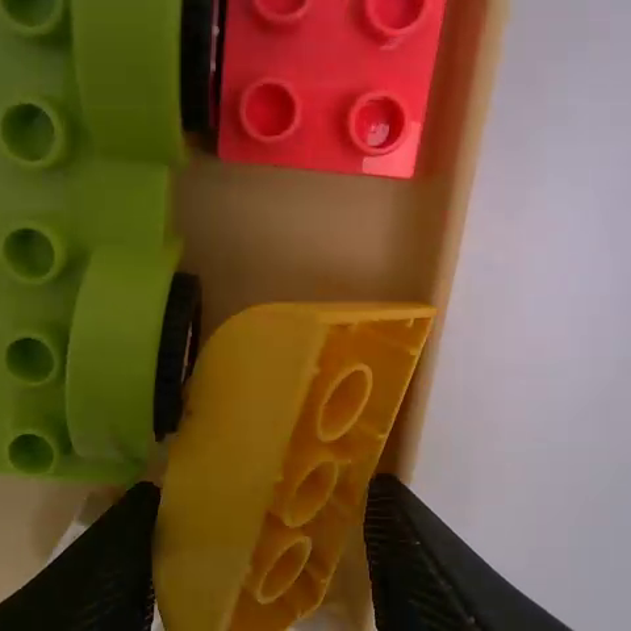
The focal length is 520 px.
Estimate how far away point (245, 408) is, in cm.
6.8
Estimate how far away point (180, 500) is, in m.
0.073
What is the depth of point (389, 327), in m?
0.079
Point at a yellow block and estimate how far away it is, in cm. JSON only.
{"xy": [253, 448], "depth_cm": 6.7}
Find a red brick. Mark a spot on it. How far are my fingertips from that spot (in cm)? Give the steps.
Where the fingertips would meet: pixel (266, 506), depth ≈ 9.5 cm
Red brick: pixel (331, 79), depth ≈ 7.4 cm
Ahead = object depth − fingertip depth = 7.4 − 9.5 = -2.1 cm
Right of the fingertips ≈ 0.9 cm
Down from the fingertips ≈ -6.9 cm
Distance = √(ahead² + right² + down²) = √((-2.1)² + 0.9² + (-6.9)²) = 7.3 cm
